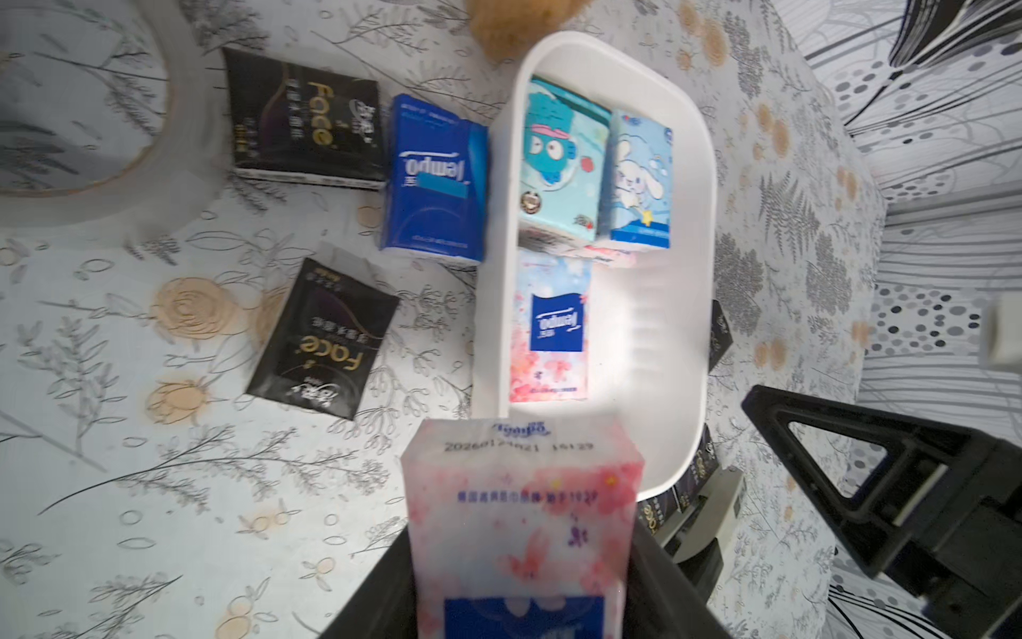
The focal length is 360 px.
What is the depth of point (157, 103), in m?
0.156
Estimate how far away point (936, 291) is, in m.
0.588
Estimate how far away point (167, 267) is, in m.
0.159
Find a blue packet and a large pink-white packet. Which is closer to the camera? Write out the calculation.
Blue packet: pixel (434, 224), depth ≈ 19.0 cm
Large pink-white packet: pixel (519, 493), depth ≈ 6.9 cm
Comparison: 6.9 < 19.0
Closer: large pink-white packet
